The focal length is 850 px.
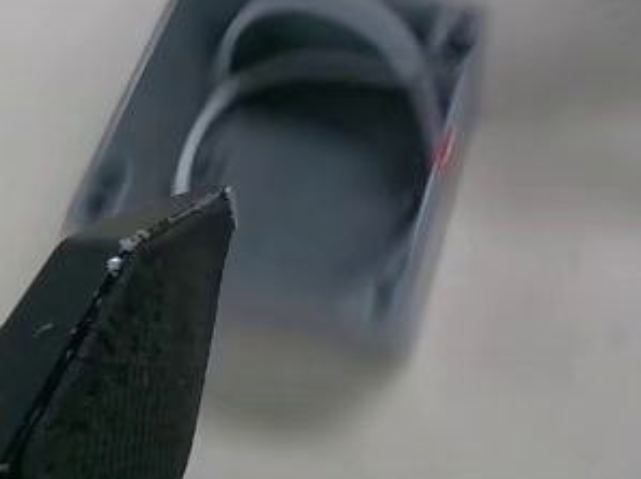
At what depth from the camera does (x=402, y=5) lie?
0.709 feet

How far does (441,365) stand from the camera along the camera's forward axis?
19.8 centimetres

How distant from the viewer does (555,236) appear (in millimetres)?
203

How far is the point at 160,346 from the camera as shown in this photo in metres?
0.08

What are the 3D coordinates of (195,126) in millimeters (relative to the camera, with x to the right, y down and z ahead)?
(-31, -29, 218)

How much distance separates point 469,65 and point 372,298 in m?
0.07

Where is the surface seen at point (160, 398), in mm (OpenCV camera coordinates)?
(-14, 14, 82)

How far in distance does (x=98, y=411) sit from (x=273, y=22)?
0.16m

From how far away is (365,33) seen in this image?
0.688 ft

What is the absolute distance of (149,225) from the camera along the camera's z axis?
0.09 metres

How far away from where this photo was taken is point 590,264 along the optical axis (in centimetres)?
19.9

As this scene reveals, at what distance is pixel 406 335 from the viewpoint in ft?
0.66

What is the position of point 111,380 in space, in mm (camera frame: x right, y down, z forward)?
(-16, 11, 72)

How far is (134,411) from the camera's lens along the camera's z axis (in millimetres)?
77
